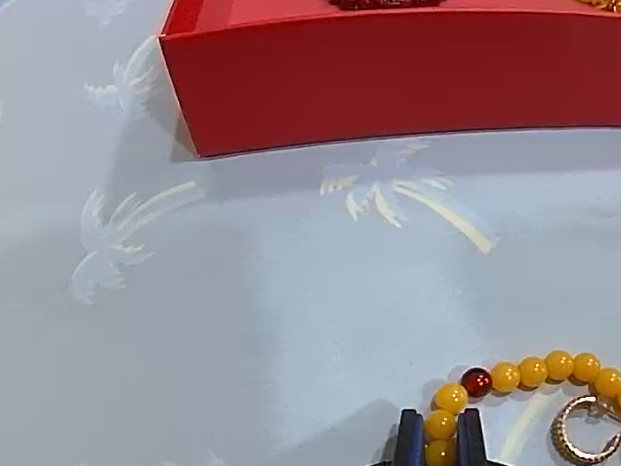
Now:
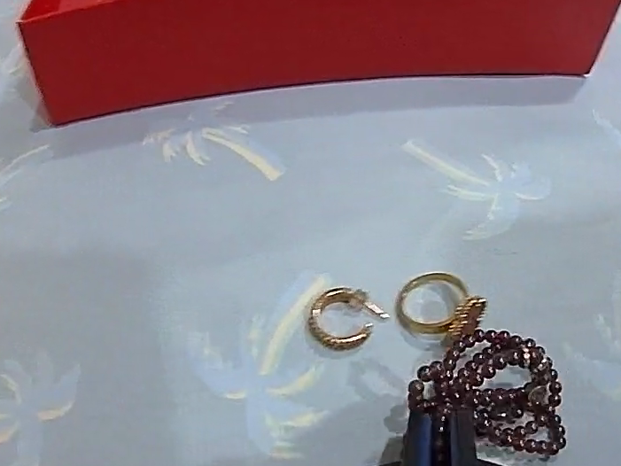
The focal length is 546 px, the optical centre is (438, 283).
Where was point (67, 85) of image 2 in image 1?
[218, 114]
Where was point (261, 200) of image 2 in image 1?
[474, 279]
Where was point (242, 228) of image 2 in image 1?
[455, 313]
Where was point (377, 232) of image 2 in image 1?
[605, 325]
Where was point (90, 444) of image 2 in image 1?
out of view
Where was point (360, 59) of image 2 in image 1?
[567, 108]
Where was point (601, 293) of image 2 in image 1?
out of view
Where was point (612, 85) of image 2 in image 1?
out of view
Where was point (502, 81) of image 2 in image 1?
out of view
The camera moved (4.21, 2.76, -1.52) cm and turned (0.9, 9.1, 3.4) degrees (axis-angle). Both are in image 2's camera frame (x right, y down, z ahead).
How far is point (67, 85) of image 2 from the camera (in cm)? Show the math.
In image 1: (218, 114)
Lens distortion: too large to triangulate
Estimated depth ≈ 15.5 cm
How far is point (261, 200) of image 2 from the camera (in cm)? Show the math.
In image 1: (474, 279)
Lens distortion: too large to triangulate
Estimated depth ≈ 16.6 cm
